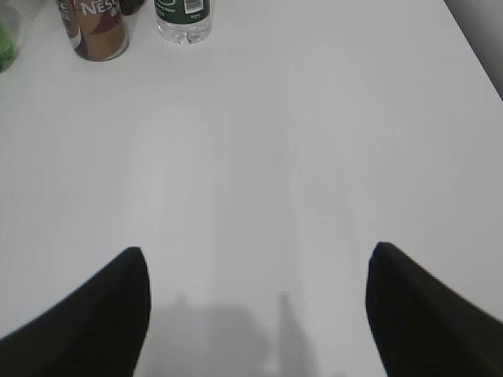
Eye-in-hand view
**Robot: what's my move to the green bottle in my own frame, on all axes? (Unit: mm) Digits only. Use signs: + is right and up and forward.**
-239, 33, 327

